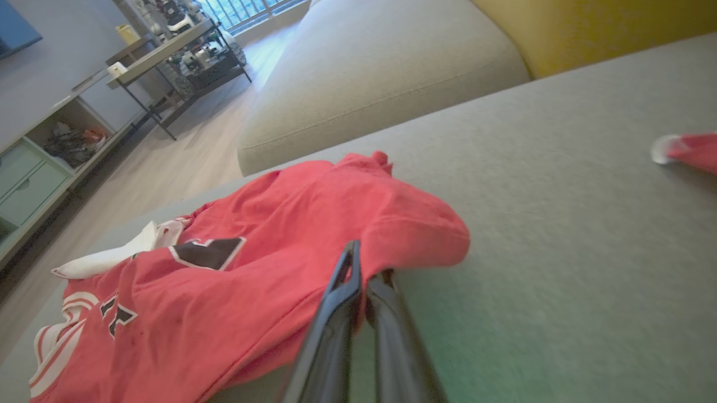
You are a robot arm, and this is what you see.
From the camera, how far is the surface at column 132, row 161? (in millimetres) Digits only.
1930
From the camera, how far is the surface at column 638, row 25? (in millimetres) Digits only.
311
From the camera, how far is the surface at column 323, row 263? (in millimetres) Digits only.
133
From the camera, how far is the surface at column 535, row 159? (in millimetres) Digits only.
200
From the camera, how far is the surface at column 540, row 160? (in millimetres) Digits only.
198
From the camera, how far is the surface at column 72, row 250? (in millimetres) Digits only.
1378
